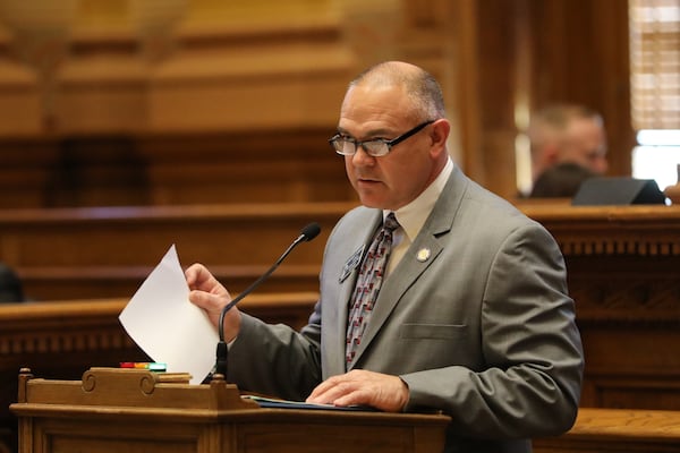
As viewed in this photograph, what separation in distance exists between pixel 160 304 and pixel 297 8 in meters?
9.73

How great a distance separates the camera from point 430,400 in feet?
18.0

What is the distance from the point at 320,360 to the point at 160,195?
31.7 feet

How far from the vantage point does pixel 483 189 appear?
6324 mm

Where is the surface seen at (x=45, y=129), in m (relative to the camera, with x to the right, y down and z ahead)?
(-1.77, -0.58, 16.41)

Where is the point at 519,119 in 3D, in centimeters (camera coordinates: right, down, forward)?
(149, -89, 2258)

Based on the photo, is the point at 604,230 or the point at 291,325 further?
the point at 291,325

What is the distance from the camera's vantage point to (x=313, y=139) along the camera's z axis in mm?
15531

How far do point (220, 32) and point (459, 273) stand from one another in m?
10.3

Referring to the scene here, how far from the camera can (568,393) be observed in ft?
18.7

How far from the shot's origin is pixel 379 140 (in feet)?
19.4

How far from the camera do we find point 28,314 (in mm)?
8859

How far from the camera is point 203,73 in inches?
634

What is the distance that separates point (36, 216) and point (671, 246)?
705 cm

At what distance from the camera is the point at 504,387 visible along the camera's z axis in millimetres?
5621

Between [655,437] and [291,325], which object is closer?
[655,437]

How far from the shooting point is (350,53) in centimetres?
1545

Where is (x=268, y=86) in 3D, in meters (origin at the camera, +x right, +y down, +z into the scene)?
(-0.42, -0.81, 15.74)

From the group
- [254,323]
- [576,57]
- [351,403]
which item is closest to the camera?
[351,403]

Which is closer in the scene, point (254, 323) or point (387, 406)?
point (387, 406)

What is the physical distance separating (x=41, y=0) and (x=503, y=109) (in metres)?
6.75

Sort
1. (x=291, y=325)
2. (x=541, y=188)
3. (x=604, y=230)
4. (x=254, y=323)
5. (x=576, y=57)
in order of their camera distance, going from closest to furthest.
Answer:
(x=254, y=323) < (x=604, y=230) < (x=291, y=325) < (x=541, y=188) < (x=576, y=57)

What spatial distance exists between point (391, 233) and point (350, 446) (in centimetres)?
114
